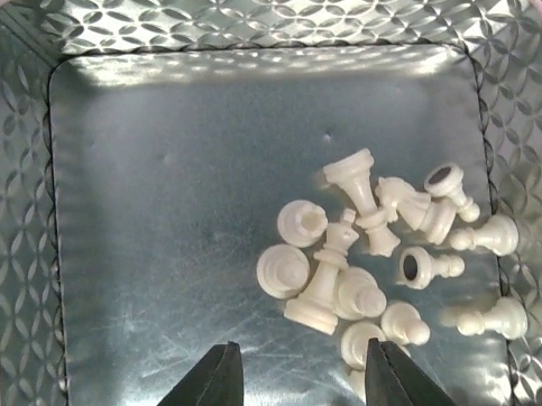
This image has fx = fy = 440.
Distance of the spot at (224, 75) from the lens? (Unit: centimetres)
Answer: About 17.5 cm.
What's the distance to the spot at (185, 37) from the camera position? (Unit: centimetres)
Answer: About 16.3 cm.
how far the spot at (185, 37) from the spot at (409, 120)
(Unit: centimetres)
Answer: About 9.3 cm.
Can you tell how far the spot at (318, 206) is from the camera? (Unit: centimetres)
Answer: About 16.6 cm.
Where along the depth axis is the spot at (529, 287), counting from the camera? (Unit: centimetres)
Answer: About 15.6 cm.
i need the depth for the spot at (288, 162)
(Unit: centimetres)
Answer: About 17.4 cm.
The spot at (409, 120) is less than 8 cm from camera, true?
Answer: Nope.
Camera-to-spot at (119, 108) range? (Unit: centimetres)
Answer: About 17.2 cm.
